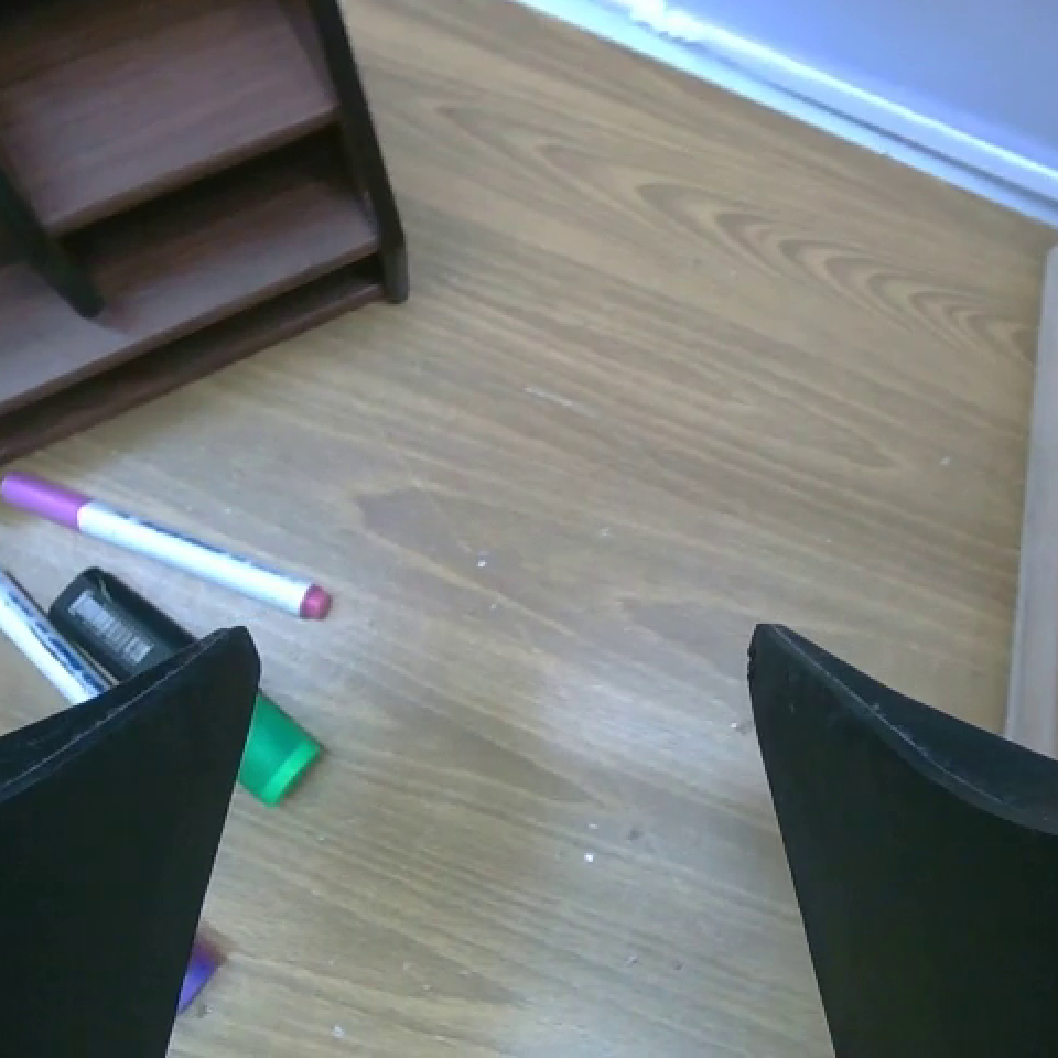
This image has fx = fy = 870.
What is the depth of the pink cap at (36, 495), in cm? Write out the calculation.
True size ≈ 3.0 cm
Edges: (0, 482), (79, 511)
Size in pixels = sqrt((79 - 0)^2 + (511 - 482)^2) = 84 px
Depth = focal length * true size / size in pixels = 870 * 3.0 / 84 = 31.1 cm
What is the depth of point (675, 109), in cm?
37.9
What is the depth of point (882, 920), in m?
0.092
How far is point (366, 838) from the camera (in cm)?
30.6
